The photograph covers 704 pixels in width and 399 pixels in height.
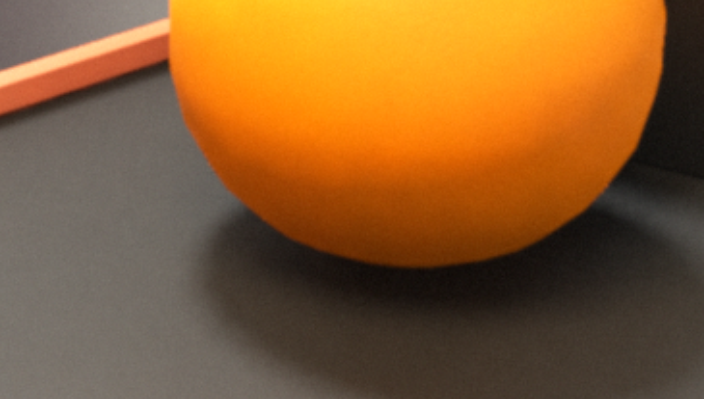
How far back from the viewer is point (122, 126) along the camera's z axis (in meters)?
0.485

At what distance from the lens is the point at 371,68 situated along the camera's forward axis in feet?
1.307

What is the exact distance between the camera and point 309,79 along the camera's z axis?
40.1 cm

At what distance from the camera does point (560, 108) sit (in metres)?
0.405

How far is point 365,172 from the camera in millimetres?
405

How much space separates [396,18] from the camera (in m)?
0.397
